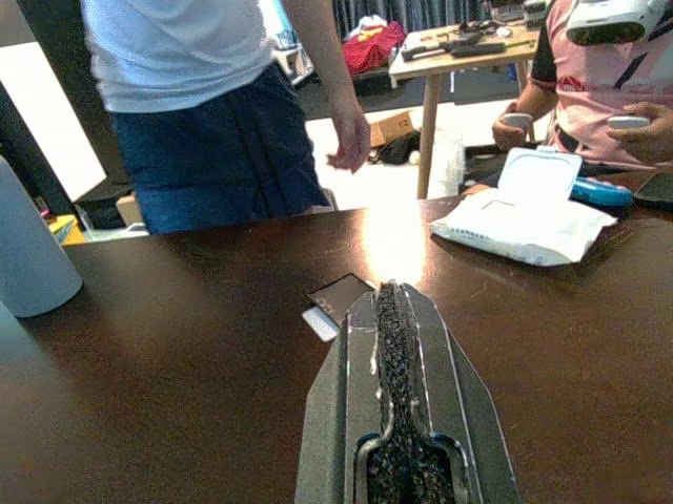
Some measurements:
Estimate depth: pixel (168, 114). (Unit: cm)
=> Approximately 64.6 centimeters.
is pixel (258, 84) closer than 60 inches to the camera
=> Yes
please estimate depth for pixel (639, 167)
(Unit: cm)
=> 74.9 centimeters or so.
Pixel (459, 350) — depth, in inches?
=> Roughly 3.1 inches.
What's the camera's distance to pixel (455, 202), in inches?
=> 21.7 inches.
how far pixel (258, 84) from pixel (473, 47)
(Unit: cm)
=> Approximately 70.3 centimeters.
